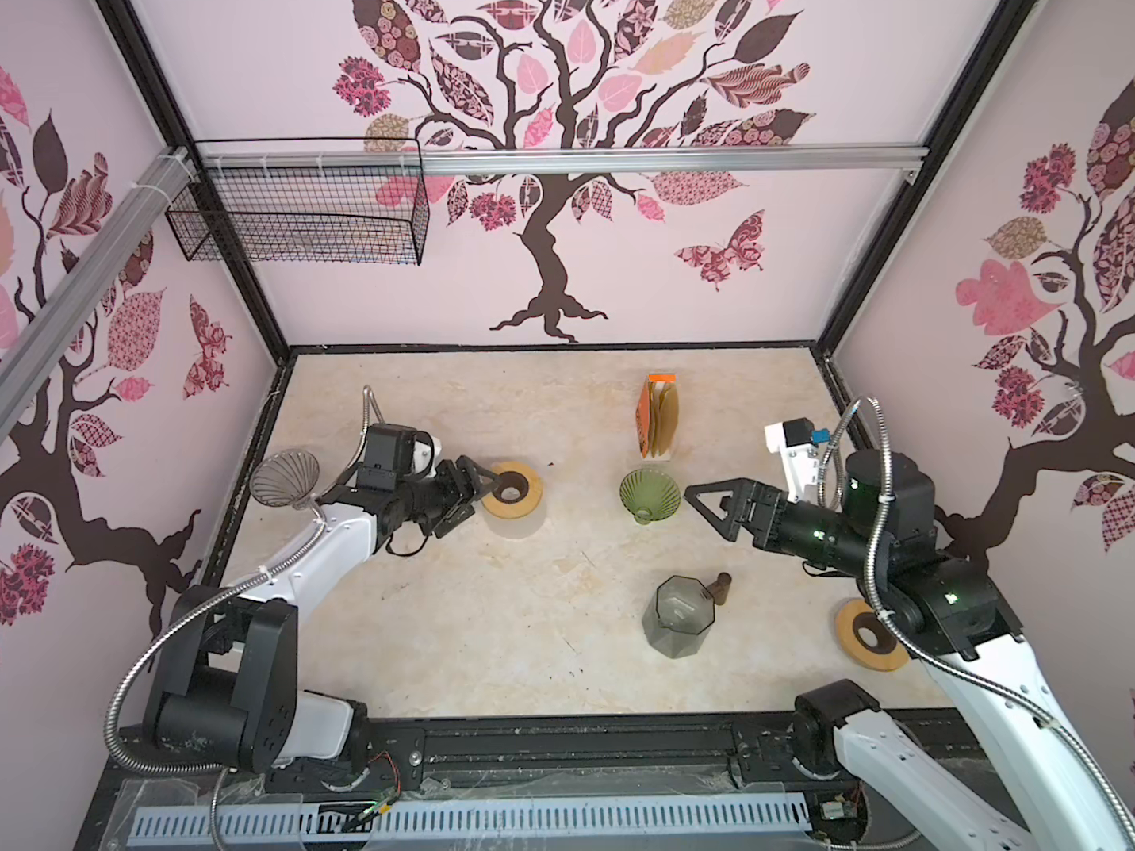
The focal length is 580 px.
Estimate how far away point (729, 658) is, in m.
0.838
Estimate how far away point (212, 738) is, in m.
0.422
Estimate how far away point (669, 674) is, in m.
0.825
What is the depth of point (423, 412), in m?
1.126
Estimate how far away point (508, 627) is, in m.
0.866
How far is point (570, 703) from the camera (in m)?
0.799
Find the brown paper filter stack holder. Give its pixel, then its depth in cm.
(657, 411), 103.2 cm
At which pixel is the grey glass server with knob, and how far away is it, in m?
(680, 616), 0.917 m
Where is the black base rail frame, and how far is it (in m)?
(586, 757), 0.766 m
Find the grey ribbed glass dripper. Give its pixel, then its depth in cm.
(281, 480), 96.8 cm
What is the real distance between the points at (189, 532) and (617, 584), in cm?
70.3
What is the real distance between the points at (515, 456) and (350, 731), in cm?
52.4
